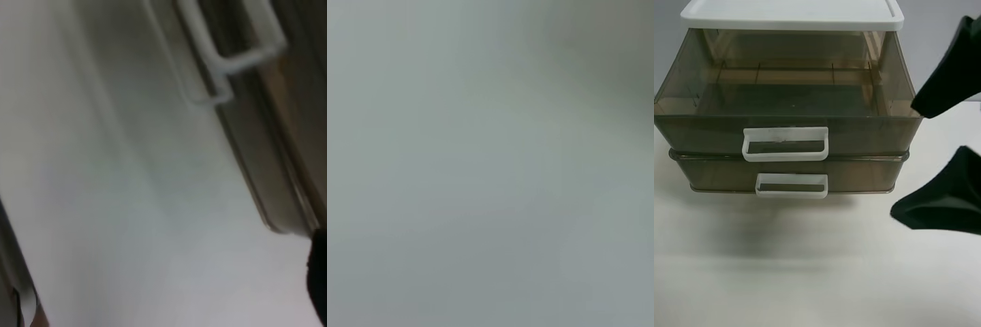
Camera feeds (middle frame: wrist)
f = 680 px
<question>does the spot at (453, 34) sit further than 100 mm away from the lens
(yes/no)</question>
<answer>Yes</answer>
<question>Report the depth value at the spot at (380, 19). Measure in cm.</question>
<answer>30.4 cm</answer>
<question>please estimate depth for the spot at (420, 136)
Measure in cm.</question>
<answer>28.4 cm</answer>
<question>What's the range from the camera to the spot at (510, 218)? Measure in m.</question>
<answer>0.273 m</answer>
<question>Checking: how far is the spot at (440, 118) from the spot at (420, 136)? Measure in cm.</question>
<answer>1.2 cm</answer>
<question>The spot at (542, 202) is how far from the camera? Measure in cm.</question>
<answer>27.5 cm</answer>
